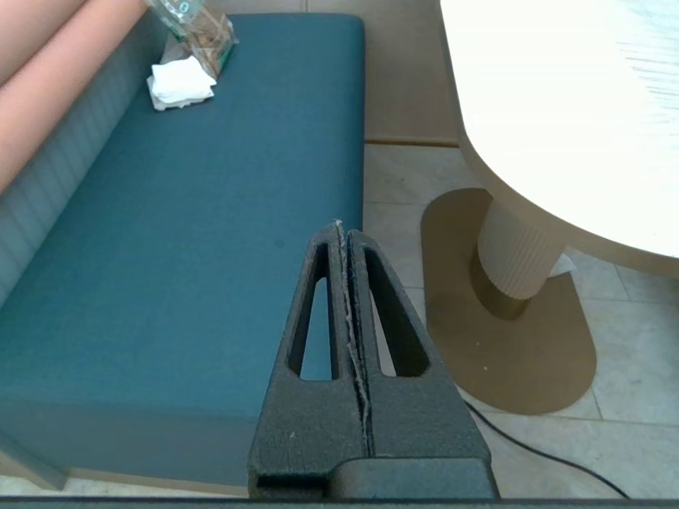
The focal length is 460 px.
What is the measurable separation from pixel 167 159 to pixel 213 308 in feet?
1.263

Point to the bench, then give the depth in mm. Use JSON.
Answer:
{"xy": [163, 248], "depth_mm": 720}

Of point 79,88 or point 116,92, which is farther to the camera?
point 116,92

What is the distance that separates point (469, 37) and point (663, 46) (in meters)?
0.217

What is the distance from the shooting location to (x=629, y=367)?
3.619ft

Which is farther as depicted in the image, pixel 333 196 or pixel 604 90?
pixel 333 196

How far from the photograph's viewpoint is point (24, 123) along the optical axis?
60.8 cm

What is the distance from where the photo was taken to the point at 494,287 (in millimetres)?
1079

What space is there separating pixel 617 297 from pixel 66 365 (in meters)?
1.254

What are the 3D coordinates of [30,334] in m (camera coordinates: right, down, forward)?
(-0.440, 0.114, 0.614)

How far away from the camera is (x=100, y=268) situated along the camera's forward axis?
69.2 cm

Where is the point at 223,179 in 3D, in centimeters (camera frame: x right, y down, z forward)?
(-21.5, -13.8, 83.6)

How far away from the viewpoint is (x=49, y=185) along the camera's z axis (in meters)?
0.749

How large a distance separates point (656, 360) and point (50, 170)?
4.383 feet

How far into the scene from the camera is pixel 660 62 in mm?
533

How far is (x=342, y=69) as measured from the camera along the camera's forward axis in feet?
3.676

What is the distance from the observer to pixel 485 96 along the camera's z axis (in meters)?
0.473
